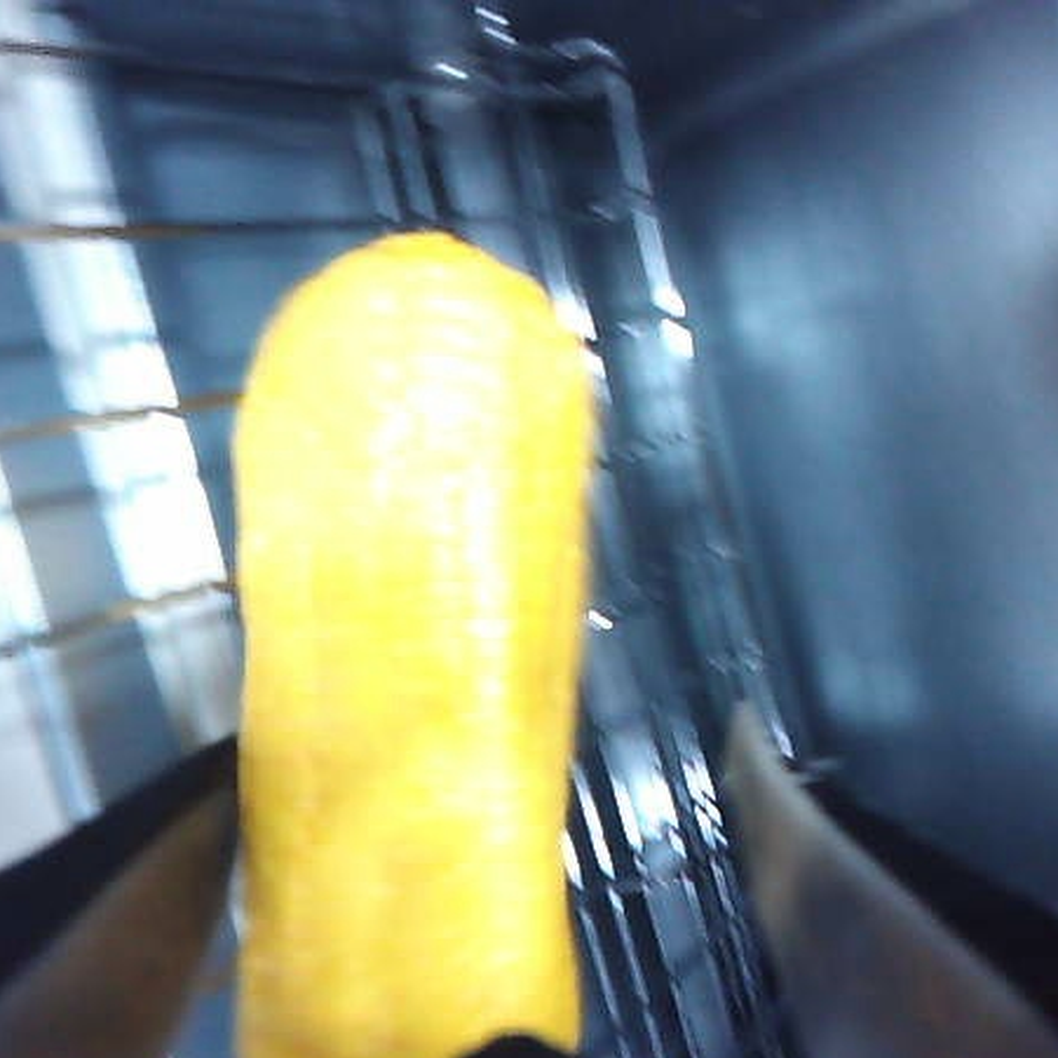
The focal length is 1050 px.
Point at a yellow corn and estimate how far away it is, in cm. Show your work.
Pixel: (414, 660)
Endpoints: (242, 679), (578, 679)
Apparent size = 578 − 242 = 336 px
Physical size ≈ 3.7 cm
Depth = focal length × physical size / apparent size = 1050 × 3.7 / 336 = 11.6 cm
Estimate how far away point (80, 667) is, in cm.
19.8
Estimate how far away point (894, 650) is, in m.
0.28
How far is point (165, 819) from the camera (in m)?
0.10
